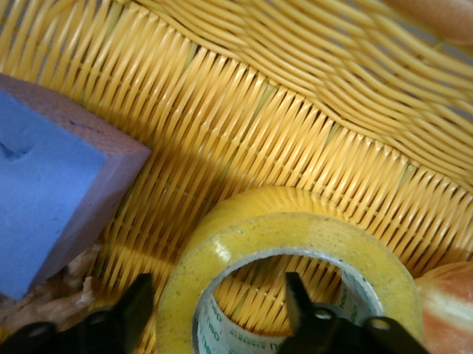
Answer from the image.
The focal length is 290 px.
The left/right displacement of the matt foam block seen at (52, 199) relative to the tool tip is five centimetres left.
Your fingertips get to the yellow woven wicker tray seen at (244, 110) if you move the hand one centimetre right, ten centimetres up and one centimetre back.
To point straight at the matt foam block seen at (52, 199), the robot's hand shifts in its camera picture up.
